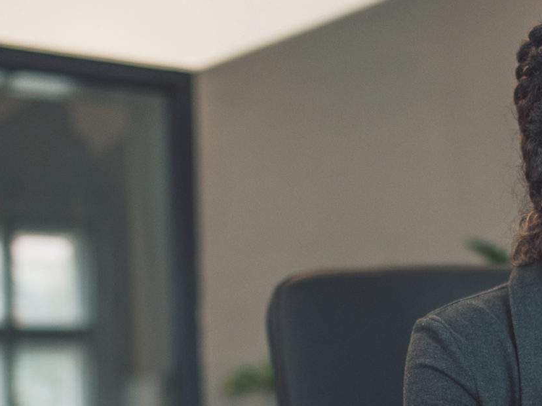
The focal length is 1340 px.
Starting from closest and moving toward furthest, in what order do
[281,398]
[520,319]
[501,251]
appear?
1. [520,319]
2. [281,398]
3. [501,251]

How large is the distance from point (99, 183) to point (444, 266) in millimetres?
3155

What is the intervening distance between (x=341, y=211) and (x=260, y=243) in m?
0.30

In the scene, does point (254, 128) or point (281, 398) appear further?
point (254, 128)

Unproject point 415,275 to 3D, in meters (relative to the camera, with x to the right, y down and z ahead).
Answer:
(0.16, 0.08, 1.51)

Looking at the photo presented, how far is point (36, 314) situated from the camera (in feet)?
14.7

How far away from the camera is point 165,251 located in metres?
4.59

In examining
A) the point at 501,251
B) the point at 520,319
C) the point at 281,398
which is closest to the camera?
the point at 520,319

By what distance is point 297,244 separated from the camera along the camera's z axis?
14.9ft

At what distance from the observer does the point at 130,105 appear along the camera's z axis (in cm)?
462

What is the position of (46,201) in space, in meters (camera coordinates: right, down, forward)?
(-0.73, 0.00, 4.51)

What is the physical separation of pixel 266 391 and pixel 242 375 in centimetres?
14

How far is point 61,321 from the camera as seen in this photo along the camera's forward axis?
4.50 meters

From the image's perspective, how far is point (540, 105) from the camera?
42.2 inches

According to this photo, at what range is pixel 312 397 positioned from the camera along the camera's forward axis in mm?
1467

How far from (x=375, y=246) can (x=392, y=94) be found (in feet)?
1.79

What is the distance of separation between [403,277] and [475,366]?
0.47m

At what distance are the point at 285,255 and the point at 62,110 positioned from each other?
0.88 m

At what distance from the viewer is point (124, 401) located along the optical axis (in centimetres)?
454

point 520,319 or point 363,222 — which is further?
point 363,222

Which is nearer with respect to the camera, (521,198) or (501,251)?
(521,198)

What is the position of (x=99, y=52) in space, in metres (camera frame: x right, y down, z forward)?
(-0.55, -0.49, 4.47)

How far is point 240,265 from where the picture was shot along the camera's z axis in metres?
4.50
